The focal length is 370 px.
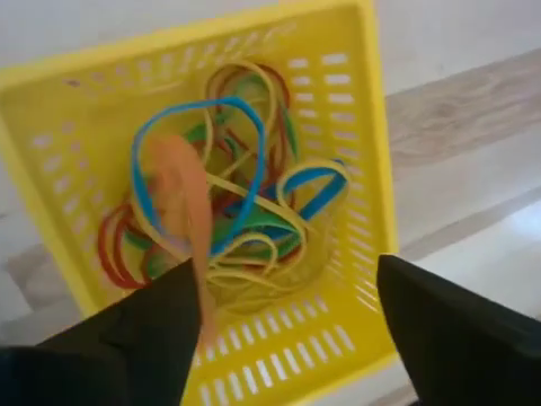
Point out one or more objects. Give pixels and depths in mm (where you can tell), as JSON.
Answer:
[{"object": "blurred orange band", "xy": [182, 203]}, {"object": "yellow basket", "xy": [12, 91], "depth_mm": 89}]

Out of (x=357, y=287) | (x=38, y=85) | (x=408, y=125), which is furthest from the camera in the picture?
(x=408, y=125)

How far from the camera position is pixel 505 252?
0.846 feet

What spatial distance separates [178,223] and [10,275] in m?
0.08

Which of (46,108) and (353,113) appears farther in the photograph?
(353,113)

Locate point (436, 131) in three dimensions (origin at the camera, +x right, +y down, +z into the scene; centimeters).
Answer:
(9.3, -4.0, 20.5)

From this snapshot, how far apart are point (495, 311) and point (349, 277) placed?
0.11 meters

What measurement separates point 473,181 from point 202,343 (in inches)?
7.34

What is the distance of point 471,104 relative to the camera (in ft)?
0.68

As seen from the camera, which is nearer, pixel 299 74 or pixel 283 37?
pixel 283 37

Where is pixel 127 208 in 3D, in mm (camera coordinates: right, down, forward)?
(-57, 2, 145)

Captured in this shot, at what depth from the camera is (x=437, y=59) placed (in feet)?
0.63

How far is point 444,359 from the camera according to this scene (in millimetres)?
75

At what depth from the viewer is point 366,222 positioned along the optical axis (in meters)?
0.15

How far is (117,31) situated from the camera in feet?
0.46

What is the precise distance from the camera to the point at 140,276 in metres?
0.15

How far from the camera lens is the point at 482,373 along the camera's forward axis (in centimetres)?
6.4

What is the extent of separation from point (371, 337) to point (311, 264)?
4.5 centimetres
